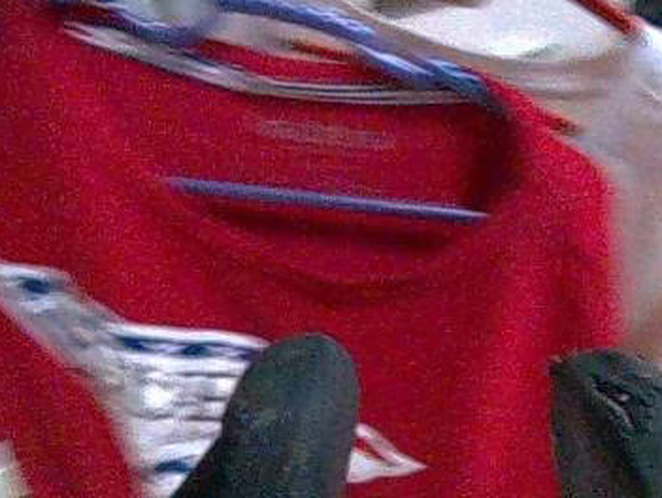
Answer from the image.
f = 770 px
Is the camera more than 60 centimeters away from the surface at [174, 385]? Reply YES or NO. Answer: NO.
At what distance from the camera does the surface at [276, 321] appear? Reply in plain English. Answer: Along the camera's viewing axis, the surface at [276, 321] is 32.7 centimeters out.
distance from camera to the surface at [281, 217]? Reply in plain English. Answer: From the viewpoint of this photo, the surface at [281, 217] is 31.9 centimeters away.
Give the depth of the surface at [617, 49] relative to the camera. Reply in plain English. Answer: In this image, the depth of the surface at [617, 49] is roughly 29.6 centimeters.
